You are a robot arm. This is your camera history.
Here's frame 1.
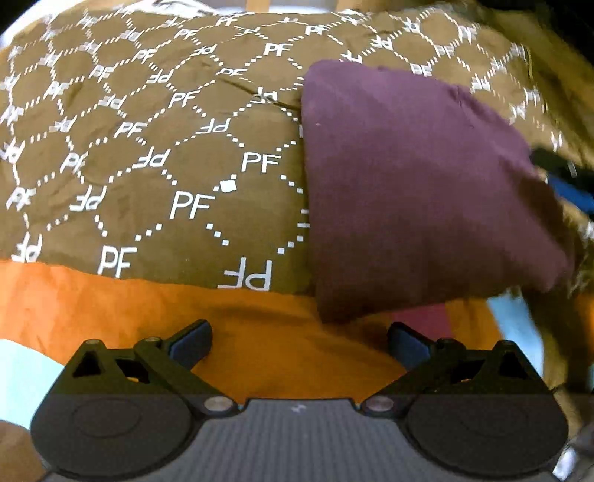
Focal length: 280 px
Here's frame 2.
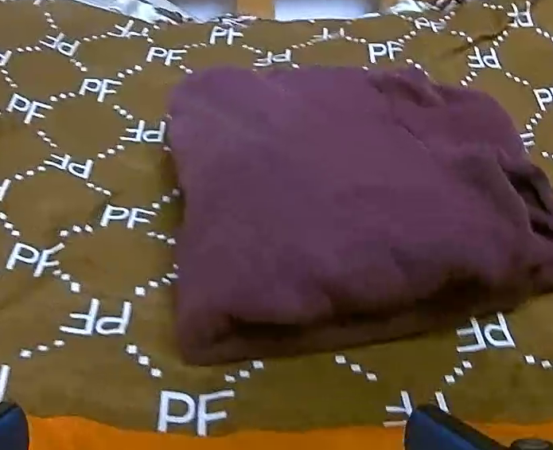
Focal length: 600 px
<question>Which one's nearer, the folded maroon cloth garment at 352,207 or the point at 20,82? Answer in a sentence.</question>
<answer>The folded maroon cloth garment at 352,207 is nearer.</answer>
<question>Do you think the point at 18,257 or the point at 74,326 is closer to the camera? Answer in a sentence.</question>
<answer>The nearer one is the point at 74,326.</answer>
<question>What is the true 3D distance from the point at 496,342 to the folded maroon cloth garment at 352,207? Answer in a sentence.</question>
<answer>My estimate is 0.107 meters.</answer>
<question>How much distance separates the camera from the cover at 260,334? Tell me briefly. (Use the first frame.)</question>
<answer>0.153 meters, roughly.</answer>
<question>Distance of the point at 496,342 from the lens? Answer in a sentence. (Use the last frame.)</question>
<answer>The camera is 0.294 meters from the point at 496,342.</answer>
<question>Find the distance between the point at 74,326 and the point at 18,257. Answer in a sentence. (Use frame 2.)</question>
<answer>I'd say 0.074 meters.</answer>
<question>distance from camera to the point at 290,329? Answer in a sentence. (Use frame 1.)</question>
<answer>That's 0.156 meters.</answer>
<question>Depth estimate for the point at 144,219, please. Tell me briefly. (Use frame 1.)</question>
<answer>0.184 meters.</answer>
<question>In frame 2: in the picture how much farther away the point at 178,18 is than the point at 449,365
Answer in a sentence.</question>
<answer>My estimate is 0.360 meters.</answer>
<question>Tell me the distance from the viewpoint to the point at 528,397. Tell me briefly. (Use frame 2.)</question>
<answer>0.259 meters or so.</answer>
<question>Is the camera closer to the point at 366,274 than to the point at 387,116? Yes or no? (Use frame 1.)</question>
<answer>Yes.</answer>
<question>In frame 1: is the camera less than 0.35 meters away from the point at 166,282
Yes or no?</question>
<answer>Yes.</answer>
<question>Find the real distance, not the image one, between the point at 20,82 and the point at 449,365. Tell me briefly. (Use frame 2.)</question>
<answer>About 0.399 meters.</answer>
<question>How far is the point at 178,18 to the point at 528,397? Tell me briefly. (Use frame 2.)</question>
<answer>Somewhere around 0.549 meters.</answer>
